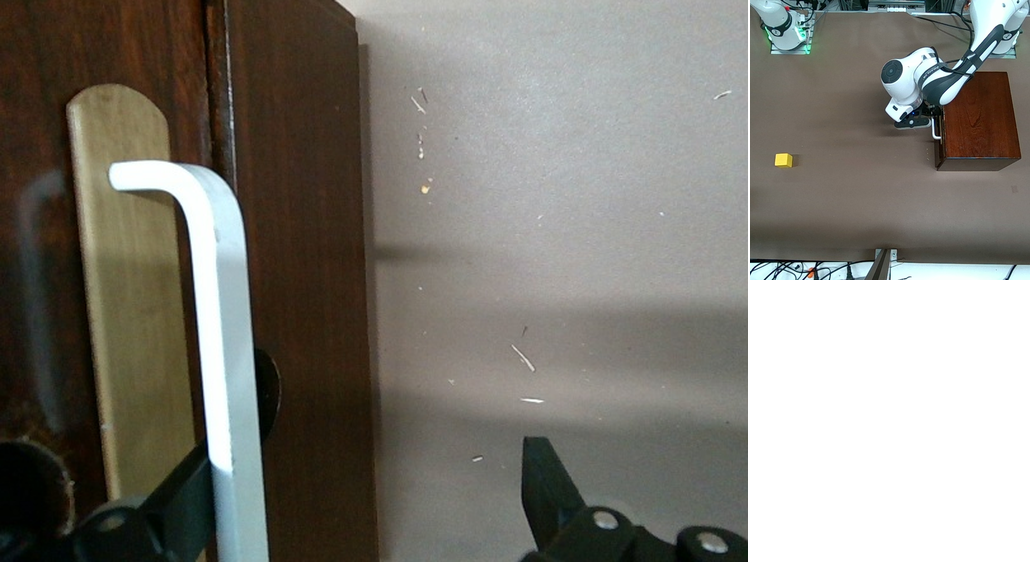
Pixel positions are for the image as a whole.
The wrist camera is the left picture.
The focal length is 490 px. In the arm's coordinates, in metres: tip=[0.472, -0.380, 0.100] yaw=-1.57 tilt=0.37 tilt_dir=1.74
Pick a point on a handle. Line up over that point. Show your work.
Handle: pixel (229, 347)
Going straight down, the gripper lands at: (463, 348)
Gap right in the image ~ -0.022 m
Gap up in the image ~ 0.046 m
Image right, in the arm's axes = (cos(yaw), sin(yaw)) = (cos(-1.57), sin(-1.57)) = (0.001, -1.000)
Image up, in the arm's axes = (-sin(yaw), cos(yaw)) = (1.000, 0.001)
Move = gap right * image right + gap up * image up = -0.022 * (0.001, -1.000) + 0.046 * (1.000, 0.001) = (0.046, 0.022) m
Goal = tip + move = (0.472, -0.380) + (0.046, 0.022) = (0.518, -0.358) m
Length of the move = sqrt(0.046**2 + 0.022**2) = 0.051 m
Lined up to begin with (within 0.02 m)? 0.051 >= 0.02, so no
